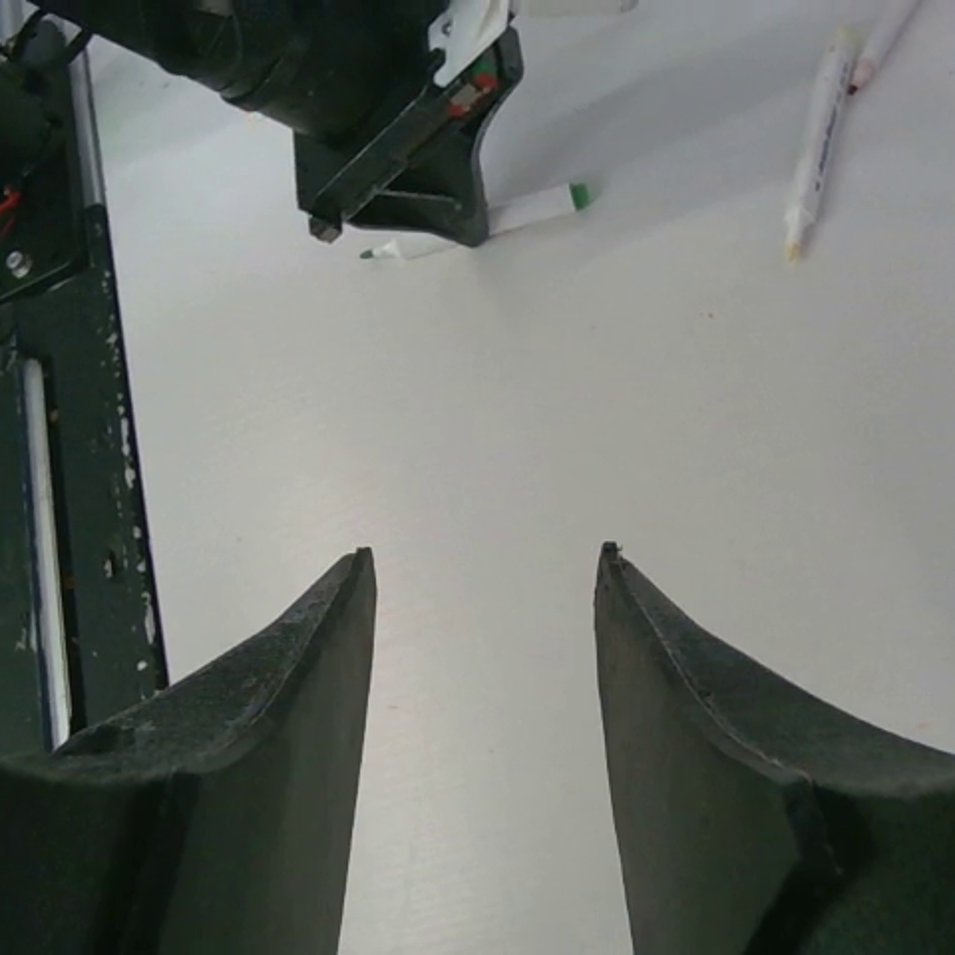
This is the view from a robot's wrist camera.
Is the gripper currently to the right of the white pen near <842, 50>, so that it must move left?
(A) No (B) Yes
(A)
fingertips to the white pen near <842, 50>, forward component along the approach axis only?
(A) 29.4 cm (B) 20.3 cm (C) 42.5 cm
(A)
